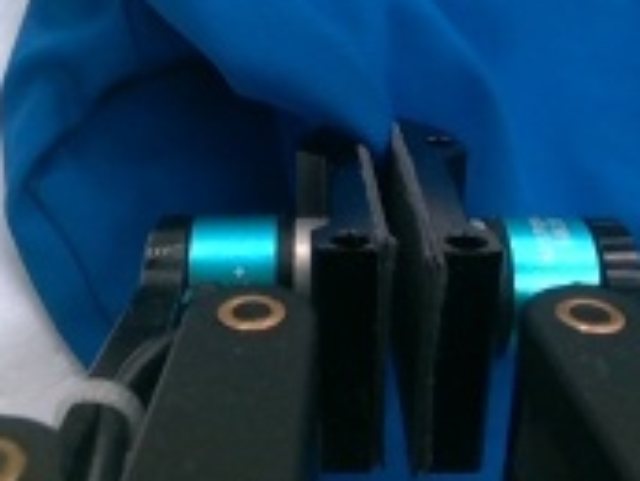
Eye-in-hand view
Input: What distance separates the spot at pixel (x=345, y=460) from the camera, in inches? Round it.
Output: Approx. 3 inches
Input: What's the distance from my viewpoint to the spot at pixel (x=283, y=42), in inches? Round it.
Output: Approx. 4 inches
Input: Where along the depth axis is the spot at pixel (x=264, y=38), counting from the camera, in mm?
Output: Approx. 101 millimetres
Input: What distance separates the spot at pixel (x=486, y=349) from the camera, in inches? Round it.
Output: Approx. 3 inches
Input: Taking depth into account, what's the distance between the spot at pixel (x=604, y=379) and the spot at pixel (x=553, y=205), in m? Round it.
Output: Approx. 0.06 metres
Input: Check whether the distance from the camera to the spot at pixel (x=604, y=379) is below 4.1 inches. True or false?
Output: True
